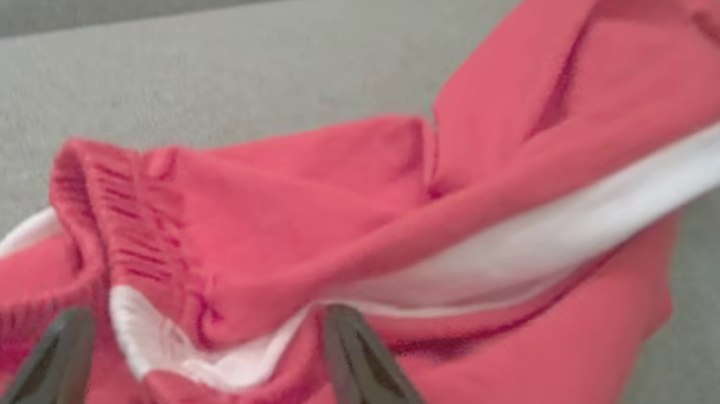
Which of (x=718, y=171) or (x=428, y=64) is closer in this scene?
(x=718, y=171)

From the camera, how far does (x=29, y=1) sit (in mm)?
359

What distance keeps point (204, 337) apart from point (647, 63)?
12.0cm

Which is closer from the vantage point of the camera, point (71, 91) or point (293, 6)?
point (71, 91)

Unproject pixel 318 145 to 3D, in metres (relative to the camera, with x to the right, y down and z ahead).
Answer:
(-0.011, -0.014, 0.152)

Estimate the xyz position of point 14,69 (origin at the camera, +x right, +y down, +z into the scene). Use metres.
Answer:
(-0.139, -0.057, 0.219)

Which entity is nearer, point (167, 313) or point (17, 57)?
point (167, 313)

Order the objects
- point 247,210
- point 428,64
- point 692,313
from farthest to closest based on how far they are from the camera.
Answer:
point 428,64 > point 692,313 > point 247,210

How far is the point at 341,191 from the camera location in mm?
140

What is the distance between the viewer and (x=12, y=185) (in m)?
0.168

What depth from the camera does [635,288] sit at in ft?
0.416

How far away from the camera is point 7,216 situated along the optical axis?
0.514ft

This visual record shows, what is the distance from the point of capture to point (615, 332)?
0.122 metres

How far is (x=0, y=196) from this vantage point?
163 millimetres

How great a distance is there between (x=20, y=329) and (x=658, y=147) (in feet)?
0.399

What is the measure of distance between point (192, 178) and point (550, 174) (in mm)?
77

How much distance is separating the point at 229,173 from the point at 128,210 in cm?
2.8

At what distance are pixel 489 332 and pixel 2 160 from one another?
159 mm

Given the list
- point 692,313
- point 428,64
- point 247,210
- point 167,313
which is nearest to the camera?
point 167,313

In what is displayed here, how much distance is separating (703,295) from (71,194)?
20.7 cm

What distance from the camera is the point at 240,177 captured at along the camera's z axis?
139mm

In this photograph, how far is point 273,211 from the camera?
0.442ft

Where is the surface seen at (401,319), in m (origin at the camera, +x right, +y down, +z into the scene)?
(0.008, 0.023, 0.117)
